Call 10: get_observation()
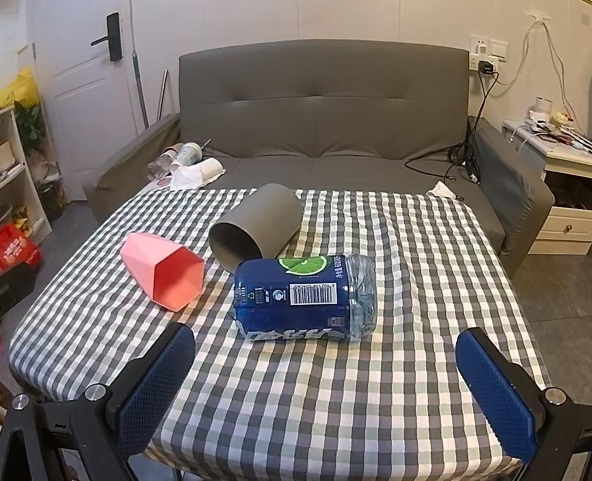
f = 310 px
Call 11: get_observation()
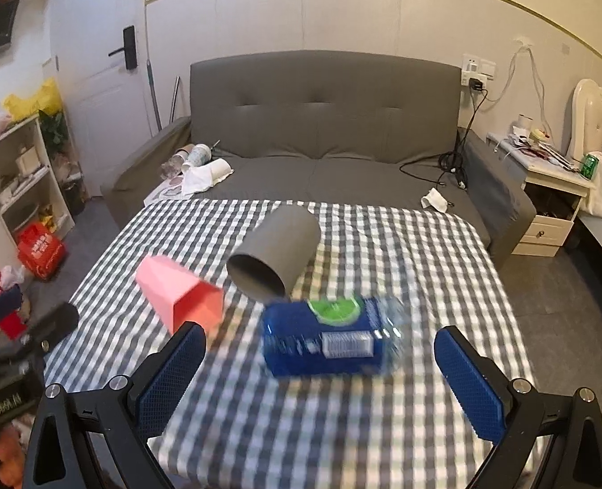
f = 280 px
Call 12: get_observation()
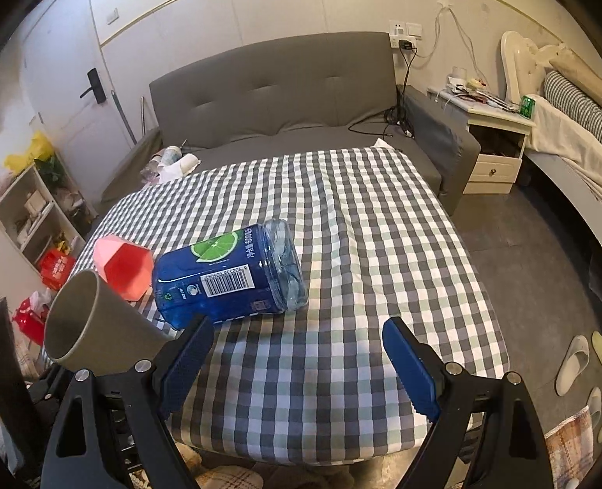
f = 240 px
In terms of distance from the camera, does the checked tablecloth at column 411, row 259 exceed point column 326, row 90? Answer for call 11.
no
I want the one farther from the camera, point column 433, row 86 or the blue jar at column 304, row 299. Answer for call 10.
The more distant is point column 433, row 86.
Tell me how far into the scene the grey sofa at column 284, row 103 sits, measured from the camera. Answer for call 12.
That's 0.91 m.
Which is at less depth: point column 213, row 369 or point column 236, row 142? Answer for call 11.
Point column 213, row 369 sits closer.
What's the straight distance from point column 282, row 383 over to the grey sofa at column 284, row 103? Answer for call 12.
About 1.04 m, straight-line.
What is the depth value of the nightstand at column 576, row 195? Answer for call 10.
Around 0.93 m.
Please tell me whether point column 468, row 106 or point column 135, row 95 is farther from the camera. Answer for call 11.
Farther: point column 135, row 95
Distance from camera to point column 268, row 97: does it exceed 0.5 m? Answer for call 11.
yes
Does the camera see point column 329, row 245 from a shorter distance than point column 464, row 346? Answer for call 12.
no
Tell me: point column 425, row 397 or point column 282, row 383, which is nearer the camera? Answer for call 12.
Going with point column 425, row 397.
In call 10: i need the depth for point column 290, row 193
Its depth is about 0.36 m.
